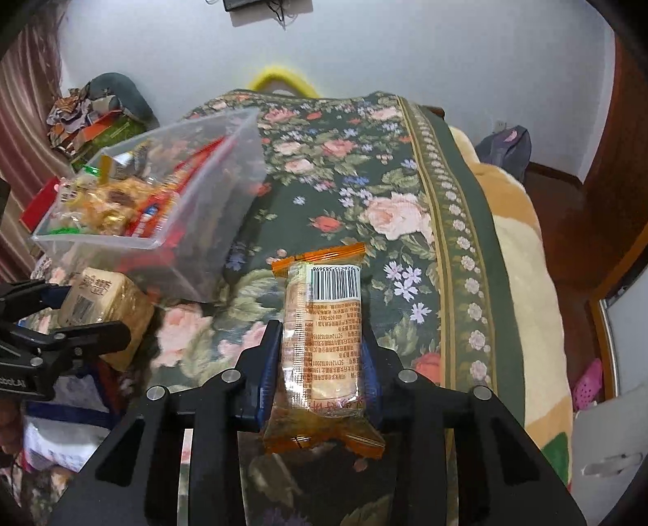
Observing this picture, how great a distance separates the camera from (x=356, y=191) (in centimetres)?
22.3

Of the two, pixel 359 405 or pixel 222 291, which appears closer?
pixel 359 405

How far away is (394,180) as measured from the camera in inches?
9.04

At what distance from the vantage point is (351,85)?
106.1 cm

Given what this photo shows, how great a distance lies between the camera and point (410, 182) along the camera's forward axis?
220 millimetres

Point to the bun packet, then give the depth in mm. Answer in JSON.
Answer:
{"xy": [106, 307], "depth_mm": 110}

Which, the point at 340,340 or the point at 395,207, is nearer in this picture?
the point at 340,340

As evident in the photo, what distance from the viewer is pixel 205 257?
15.1cm

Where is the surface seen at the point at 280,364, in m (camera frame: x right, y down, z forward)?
(-0.017, 0.041, 0.096)

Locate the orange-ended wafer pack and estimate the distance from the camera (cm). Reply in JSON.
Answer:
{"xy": [321, 344], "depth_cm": 9.9}

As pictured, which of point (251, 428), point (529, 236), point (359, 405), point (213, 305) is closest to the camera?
point (251, 428)

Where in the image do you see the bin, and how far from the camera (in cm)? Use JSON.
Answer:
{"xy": [226, 225], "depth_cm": 17.5}

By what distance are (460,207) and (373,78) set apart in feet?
3.98

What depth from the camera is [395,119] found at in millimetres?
337

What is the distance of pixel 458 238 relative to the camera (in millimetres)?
169

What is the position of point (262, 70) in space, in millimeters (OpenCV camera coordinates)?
(-311, -1012, 1010)

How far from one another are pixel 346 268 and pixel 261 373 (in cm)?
6.5

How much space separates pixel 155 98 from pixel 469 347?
1861mm

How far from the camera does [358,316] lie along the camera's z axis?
10.6 cm

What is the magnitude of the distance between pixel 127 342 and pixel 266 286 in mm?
99
